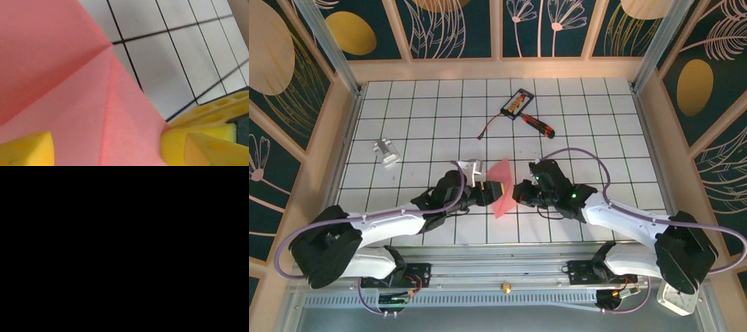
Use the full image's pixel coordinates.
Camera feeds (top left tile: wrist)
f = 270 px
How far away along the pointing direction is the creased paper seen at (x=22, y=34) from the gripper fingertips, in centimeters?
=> For the fingertips to be even with the creased paper seen at (x=22, y=34), the arm must advance 8.3 centimeters.
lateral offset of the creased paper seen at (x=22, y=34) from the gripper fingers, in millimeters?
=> Lining my fingers up with the creased paper seen at (x=22, y=34) takes a sideways move of 59 millimeters left.
